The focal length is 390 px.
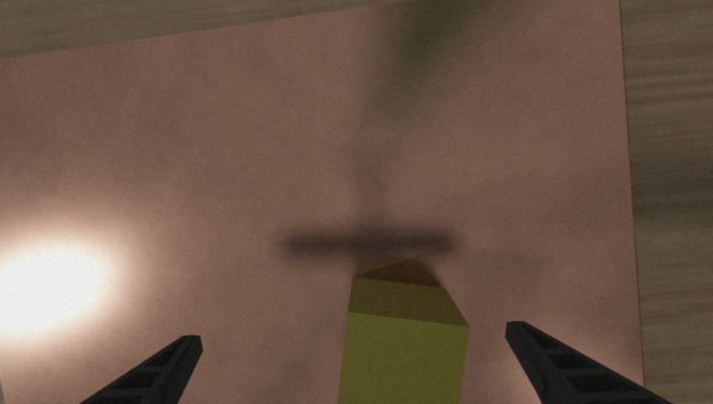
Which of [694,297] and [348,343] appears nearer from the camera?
[348,343]

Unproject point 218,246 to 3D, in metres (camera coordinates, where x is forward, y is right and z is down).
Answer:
(0.211, -0.075, 0.024)

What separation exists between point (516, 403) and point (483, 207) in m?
0.112

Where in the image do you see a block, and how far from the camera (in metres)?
(402,345), 0.160 metres

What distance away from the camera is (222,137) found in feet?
0.673

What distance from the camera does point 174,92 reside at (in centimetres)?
20.4

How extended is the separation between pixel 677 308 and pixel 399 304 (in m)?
0.158

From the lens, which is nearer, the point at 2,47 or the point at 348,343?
the point at 348,343

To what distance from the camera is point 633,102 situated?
0.199m

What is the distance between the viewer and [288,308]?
0.213 m

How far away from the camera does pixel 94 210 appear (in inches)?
8.30

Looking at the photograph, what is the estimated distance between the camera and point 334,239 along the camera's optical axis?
0.684 ft

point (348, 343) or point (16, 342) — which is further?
point (16, 342)

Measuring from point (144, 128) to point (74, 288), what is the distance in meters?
0.098

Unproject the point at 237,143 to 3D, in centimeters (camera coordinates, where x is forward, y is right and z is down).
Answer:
(20.5, -6.3, -3.1)

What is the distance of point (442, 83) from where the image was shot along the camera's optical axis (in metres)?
0.200

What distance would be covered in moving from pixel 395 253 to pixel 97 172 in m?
0.166

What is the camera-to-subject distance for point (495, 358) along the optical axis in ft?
0.696
